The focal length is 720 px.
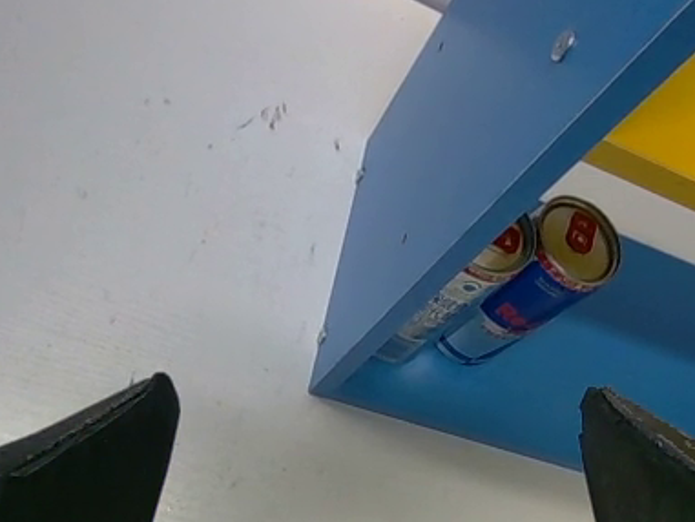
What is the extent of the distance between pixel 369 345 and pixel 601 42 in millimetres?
199

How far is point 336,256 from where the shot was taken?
483mm

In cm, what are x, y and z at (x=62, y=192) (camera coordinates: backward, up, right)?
(-44.1, 4.0, -16.8)

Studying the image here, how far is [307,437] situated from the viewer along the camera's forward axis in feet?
1.380

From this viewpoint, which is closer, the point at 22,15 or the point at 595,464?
the point at 595,464

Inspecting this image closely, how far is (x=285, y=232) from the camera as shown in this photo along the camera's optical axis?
478 mm

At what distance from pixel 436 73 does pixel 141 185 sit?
0.197m

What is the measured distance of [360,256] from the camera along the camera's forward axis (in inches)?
16.58

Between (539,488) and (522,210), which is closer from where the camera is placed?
(522,210)

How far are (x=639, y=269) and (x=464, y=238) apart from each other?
0.352 meters

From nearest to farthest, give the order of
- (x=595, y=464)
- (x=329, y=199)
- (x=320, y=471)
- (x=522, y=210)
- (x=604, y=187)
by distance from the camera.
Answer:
(x=595, y=464) < (x=522, y=210) < (x=320, y=471) < (x=329, y=199) < (x=604, y=187)

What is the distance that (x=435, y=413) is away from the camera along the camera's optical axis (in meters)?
0.442

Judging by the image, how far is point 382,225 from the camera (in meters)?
0.395

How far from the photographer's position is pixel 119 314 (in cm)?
41.9

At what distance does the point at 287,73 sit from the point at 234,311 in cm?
19.4

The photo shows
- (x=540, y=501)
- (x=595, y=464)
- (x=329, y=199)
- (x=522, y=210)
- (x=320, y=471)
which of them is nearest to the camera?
(x=595, y=464)

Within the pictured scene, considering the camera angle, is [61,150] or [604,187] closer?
[61,150]

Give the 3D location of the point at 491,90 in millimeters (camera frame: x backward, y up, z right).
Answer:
(-284, 67, 57)

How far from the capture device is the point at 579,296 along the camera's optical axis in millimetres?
366

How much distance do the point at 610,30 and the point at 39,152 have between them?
0.358 metres

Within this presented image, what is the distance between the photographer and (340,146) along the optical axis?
524 mm

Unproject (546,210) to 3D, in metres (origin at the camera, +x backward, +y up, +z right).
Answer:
(-0.366, 0.026, 0.103)

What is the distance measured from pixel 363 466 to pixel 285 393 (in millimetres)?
64
